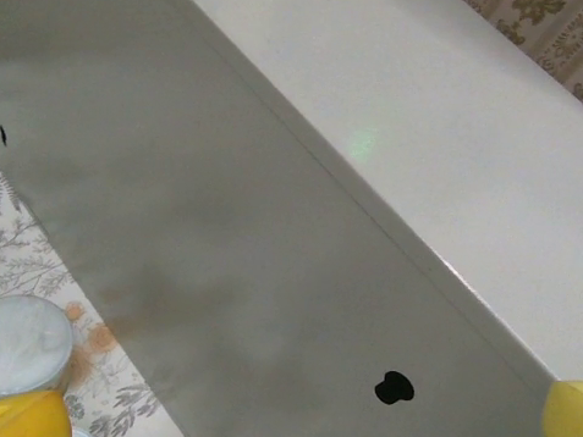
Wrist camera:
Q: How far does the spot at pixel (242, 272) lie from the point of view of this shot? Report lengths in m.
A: About 0.249 metres
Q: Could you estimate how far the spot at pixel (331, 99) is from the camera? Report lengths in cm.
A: About 19.5 centimetres
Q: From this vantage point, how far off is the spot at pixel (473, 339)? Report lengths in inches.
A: About 6.4 inches
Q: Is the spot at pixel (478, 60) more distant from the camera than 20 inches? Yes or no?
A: No
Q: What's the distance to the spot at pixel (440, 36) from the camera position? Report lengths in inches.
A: About 10.8 inches
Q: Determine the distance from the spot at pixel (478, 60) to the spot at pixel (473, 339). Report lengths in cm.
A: About 18.0 centimetres
